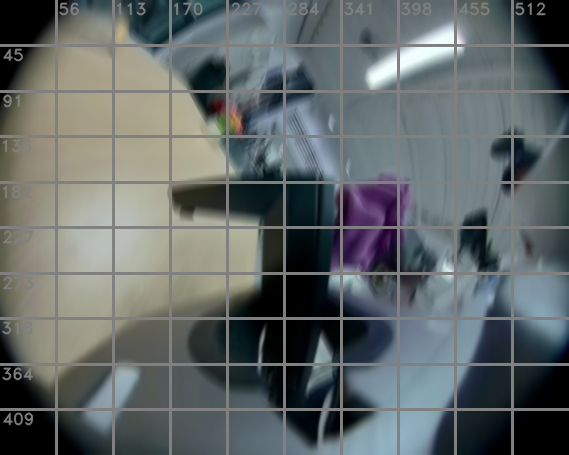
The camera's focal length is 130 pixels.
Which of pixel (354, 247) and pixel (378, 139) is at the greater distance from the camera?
pixel (378, 139)
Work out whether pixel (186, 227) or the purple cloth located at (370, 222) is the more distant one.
pixel (186, 227)
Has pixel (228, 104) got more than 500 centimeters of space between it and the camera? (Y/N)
N
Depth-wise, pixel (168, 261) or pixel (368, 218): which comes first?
pixel (368, 218)
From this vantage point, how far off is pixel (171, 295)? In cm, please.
13.5 centimeters
